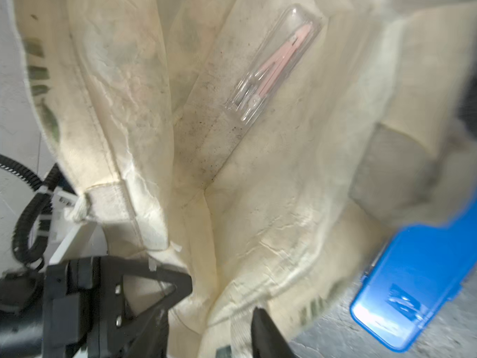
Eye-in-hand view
the blue case @ (427, 260) offset from gripper (L/R) (cm) ... 17.7 to the right
